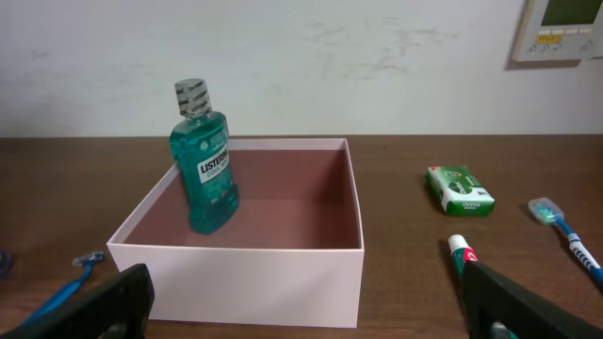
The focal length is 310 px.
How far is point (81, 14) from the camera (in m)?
0.55
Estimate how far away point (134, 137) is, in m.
0.65
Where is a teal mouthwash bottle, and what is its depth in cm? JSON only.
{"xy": [200, 135], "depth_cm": 31.3}
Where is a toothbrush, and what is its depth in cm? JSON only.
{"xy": [547, 212], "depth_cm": 36.6}
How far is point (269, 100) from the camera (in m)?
0.61
